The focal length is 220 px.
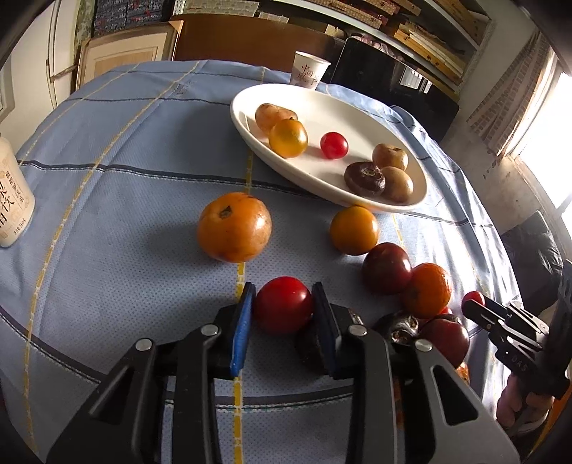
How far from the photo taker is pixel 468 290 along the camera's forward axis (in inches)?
7.85

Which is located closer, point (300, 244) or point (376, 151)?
point (300, 244)

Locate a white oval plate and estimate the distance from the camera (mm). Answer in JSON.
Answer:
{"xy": [250, 136], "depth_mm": 167}

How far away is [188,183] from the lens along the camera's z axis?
170mm

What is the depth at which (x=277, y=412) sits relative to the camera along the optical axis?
3.78 inches

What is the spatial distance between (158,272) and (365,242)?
0.14 metres

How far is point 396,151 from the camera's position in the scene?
22.8cm

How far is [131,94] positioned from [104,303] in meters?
0.34

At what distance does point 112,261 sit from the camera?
116 millimetres

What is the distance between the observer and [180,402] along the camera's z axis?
0.133 feet

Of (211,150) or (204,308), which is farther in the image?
(211,150)

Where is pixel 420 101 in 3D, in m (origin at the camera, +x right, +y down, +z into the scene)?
(0.882, -0.862, 1.010)

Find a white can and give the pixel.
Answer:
(13, 200)

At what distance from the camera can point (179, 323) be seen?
0.11m

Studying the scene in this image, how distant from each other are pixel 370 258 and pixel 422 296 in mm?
51

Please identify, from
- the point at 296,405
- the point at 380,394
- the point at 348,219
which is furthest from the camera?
the point at 348,219

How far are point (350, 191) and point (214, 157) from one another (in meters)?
0.14

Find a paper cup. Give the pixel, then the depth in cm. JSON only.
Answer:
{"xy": [309, 73], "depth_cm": 33.6}

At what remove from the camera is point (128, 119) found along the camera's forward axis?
0.655ft

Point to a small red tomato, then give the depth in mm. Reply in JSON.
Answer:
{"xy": [333, 145], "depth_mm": 218}

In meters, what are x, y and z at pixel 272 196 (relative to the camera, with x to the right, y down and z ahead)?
(-0.008, -0.033, 0.186)
